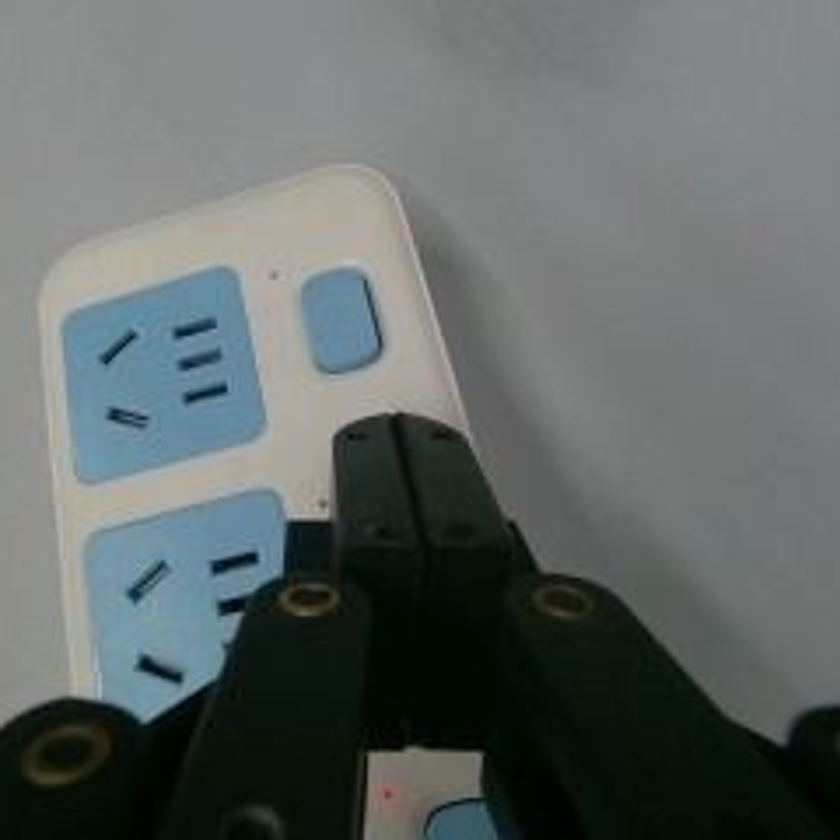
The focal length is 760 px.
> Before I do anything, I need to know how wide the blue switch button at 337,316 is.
~11 millimetres
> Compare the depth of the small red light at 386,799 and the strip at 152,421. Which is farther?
The strip
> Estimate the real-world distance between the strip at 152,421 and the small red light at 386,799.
~69 millimetres
